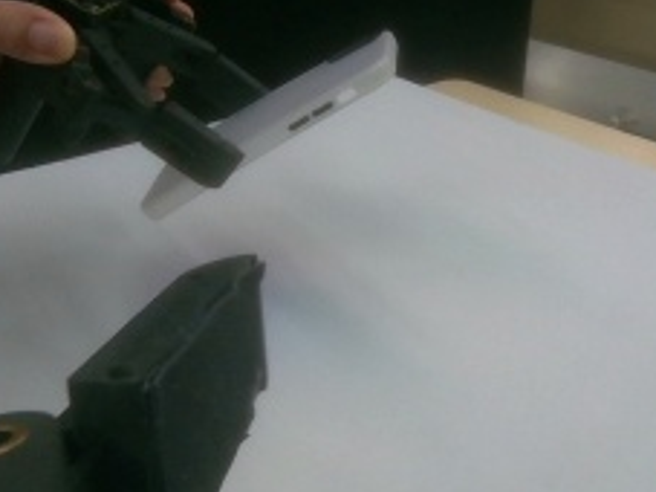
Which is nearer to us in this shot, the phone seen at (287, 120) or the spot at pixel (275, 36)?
The phone seen at (287, 120)
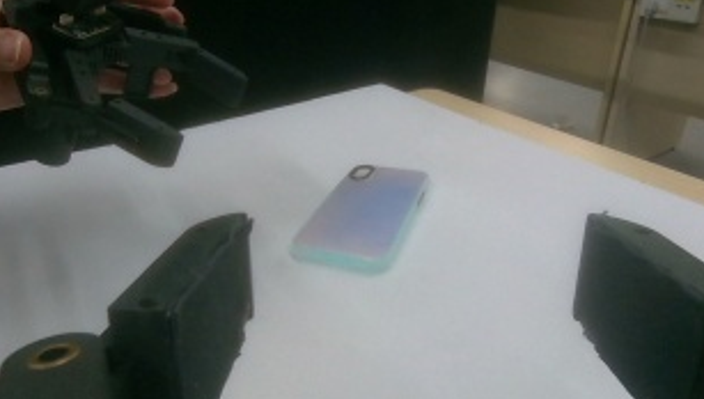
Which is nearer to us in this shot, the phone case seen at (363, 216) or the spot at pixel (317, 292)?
The spot at pixel (317, 292)
